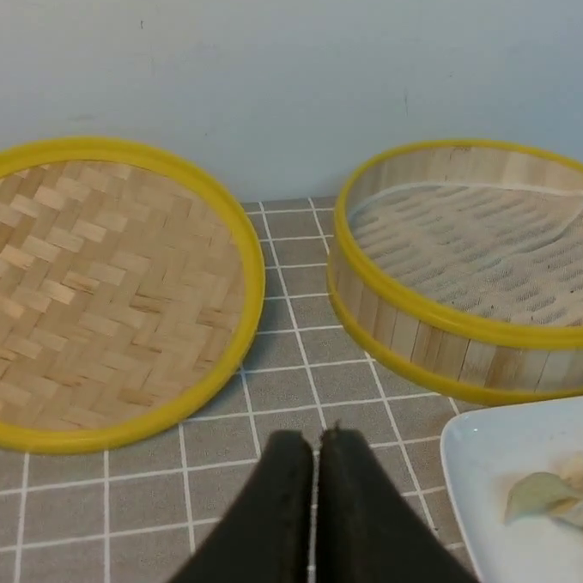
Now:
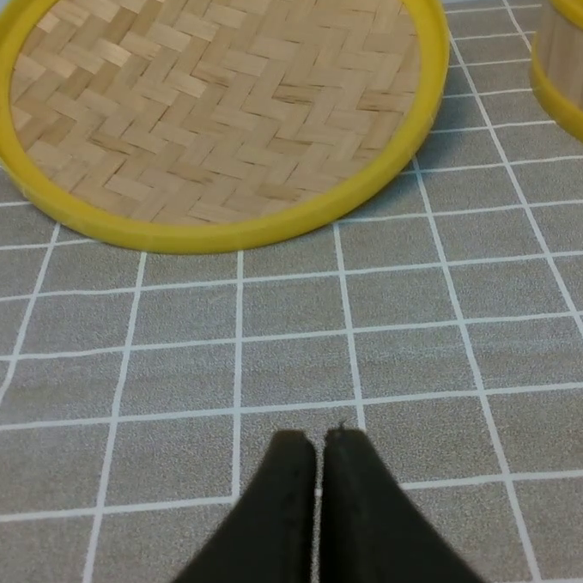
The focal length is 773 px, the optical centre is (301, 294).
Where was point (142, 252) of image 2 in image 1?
[25, 453]
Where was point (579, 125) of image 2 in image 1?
[358, 335]
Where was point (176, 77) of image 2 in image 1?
[48, 286]
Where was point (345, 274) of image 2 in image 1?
[187, 471]
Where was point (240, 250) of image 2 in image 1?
[106, 450]
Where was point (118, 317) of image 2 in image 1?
[10, 517]
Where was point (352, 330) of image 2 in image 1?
[192, 523]
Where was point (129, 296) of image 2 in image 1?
[17, 497]
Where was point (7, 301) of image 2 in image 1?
out of view
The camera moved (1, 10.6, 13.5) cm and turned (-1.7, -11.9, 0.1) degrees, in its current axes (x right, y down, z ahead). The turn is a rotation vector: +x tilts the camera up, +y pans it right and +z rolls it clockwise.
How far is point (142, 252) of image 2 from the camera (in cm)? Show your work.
Match in image 1: (25, 453)
Lens distortion: small
Without the rotation = (25, 453) rotated by (1.7, 11.9, -0.1) degrees = (197, 422)
Disparity in y = 422 − 252 = 170 px
Pixels from centre = 422 − 294 = 128 px
Depth = (focal length × move down − pixels from centre × move ahead) / disparity = (773 × 10.6 − 128 × 13.5) / 170 = (8193.8 − 1728) / 170 = 6465.8 / 170 = 38.0 cm
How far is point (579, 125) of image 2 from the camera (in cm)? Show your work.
Match in image 1: (358, 335)
Lens distortion: small
Without the rotation = (358, 335) rotated by (1.7, 11.9, -0.1) degrees = (524, 313)
Disparity in y = 313 − 125 = 188 px
Pixels from centre = 313 − 294 = 19 px
Depth = (focal length × move down − pixels from centre × move ahead) / disparity = (773 × 10.6 − 19 × 13.5) / 188 = (8193.8 − 256.5) / 188 = 7937.3 / 188 = 42.2 cm
